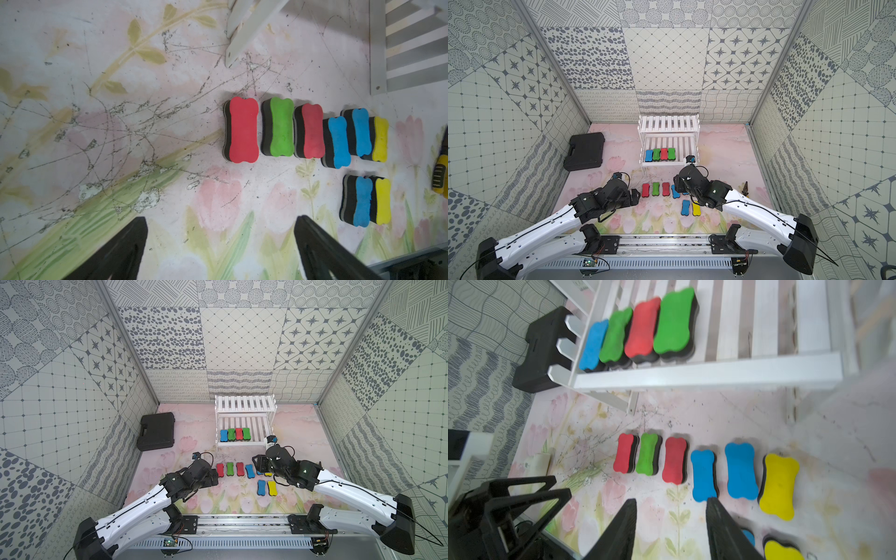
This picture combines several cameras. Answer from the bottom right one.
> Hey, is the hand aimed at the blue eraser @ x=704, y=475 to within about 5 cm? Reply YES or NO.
NO
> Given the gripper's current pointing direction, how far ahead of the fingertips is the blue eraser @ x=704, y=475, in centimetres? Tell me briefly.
I'd say 11.4 cm.
